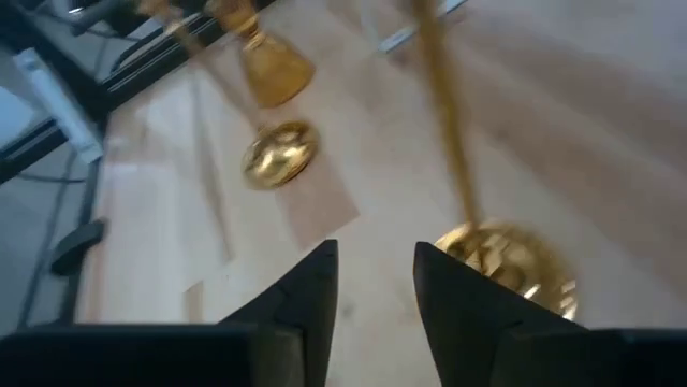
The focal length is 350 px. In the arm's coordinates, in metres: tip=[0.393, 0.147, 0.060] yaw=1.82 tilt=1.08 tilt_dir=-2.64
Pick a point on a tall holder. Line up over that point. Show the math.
Tall holder: pixel (505, 252)
Spot straight below the gripper: (434, 323)
Error right in the picture ≈ 0.039 m
Error up in the picture ≈ 0.027 m
Picture right, in the arm's axes = (cos(yaw), sin(yaw)) = (cos(1.82), sin(1.82)) = (-0.247, 0.969)
Picture up, in the arm's axes = (-sin(yaw), cos(yaw)) = (-0.969, -0.247)
Move = error right × picture right + error up × picture up = 0.039 × (-0.247, 0.969) + 0.027 × (-0.969, -0.247) = (-0.036, 0.031) m
Goal = tip + move = (0.393, 0.147) + (-0.036, 0.031) = (0.357, 0.178) m
Length of the move = √((-0.036)² + 0.031²) = 0.048 m
Lined up before moving (within 0.02 m)? 0.048 ≥ 0.02, so no
